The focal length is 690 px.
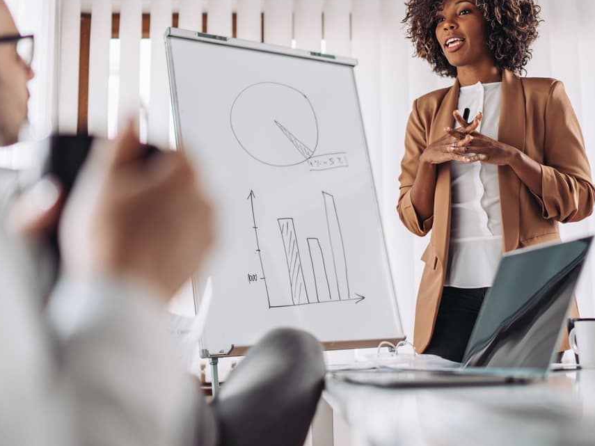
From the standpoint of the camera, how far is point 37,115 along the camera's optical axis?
269cm

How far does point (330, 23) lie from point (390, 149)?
651mm

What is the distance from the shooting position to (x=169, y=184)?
30 centimetres

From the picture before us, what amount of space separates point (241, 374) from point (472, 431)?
45 centimetres

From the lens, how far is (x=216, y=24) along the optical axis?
310cm

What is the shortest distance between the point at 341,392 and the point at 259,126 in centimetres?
141

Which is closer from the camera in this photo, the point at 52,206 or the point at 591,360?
the point at 52,206

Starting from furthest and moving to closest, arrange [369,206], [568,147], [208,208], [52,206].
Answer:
1. [369,206]
2. [568,147]
3. [52,206]
4. [208,208]

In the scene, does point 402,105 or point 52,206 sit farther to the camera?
point 402,105

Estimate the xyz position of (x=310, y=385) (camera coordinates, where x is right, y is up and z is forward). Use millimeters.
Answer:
(15, -195, 824)

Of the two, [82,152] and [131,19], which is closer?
[82,152]

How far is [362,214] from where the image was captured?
81.7 inches

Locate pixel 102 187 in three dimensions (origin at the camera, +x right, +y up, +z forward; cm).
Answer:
(-8, 1, 29)

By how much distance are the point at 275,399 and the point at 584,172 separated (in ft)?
4.13

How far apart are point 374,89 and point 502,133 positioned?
1.36 meters

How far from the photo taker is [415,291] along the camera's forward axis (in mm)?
2966

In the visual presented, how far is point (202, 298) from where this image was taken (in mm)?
1728

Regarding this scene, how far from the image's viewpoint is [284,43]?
3.10 m

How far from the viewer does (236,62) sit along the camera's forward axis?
6.96ft

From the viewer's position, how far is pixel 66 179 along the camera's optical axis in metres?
0.56

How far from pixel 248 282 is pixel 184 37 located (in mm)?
771

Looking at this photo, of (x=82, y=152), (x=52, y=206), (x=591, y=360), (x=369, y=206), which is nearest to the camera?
(x=52, y=206)

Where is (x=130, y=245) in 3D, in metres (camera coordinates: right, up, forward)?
(-0.07, -0.01, 0.29)
